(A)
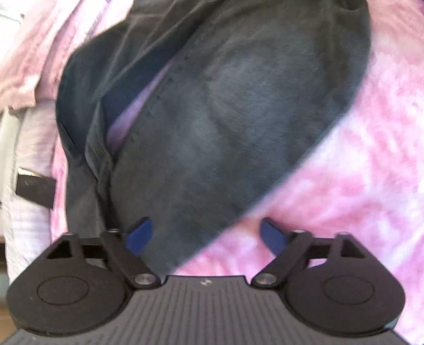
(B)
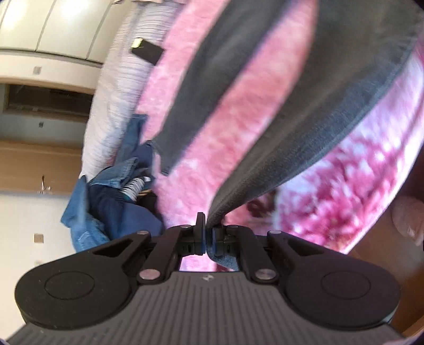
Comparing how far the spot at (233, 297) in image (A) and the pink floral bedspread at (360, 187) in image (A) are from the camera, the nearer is the spot at (233, 297) in image (A).
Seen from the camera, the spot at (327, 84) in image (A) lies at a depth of 11.7 centimeters.
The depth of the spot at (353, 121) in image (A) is 10.7 centimeters.
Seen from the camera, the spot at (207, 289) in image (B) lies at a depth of 5.5 centimeters.
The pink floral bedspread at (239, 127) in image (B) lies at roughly 34.2 centimeters from the camera.
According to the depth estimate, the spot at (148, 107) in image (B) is 65.0 centimeters from the camera.
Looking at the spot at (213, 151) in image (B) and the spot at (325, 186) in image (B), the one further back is the spot at (213, 151) in image (B).
